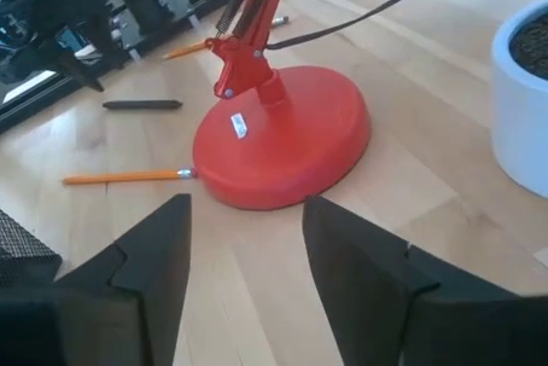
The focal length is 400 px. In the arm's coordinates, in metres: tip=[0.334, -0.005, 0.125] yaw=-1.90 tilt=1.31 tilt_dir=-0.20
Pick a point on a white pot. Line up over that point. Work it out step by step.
White pot: at (547, 114)
Spot straight below the gripper: below the image
Offset right in the image ≈ 0.119 m
Offset up in the image ≈ 0.078 m
Image right, in the arm's axes = (cos(yaw), sin(yaw)) = (cos(-1.90), sin(-1.90)) = (-0.323, -0.946)
Image up, in the arm's axes = (-sin(yaw), cos(yaw)) = (0.946, -0.323)
Move = offset right * image right + offset up * image up = 0.119 * (-0.323, -0.946) + 0.078 * (0.946, -0.323) = (0.035, -0.138) m
Target = tip + move = (0.334, -0.005) + (0.035, -0.138) = (0.369, -0.143) m
Length of the move = sqrt(0.035^2 + (-0.138)^2) = 0.142 m
Lined up before the move (within 0.02 m)? 0.142 >= 0.02, so no
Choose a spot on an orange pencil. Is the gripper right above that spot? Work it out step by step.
Orange pencil: at (182, 174)
Spot straight below the gripper: below the image
Offset right in the image ≈ -0.104 m
Offset up in the image ≈ 0.196 m
Image right, in the arm's axes = (cos(yaw), sin(yaw)) = (cos(-1.90), sin(-1.90)) = (-0.323, -0.946)
Image up, in the arm's axes = (-sin(yaw), cos(yaw)) = (0.946, -0.323)
Move = offset right * image right + offset up * image up = -0.104 * (-0.323, -0.946) + 0.196 * (0.946, -0.323) = (0.219, 0.035) m
Target = tip + move = (0.334, -0.005) + (0.219, 0.035) = (0.553, 0.030) m
Length of the move = sqrt(0.219^2 + 0.035^2) = 0.222 m
Lined up (within 0.02 m)? 0.222 >= 0.02, so no
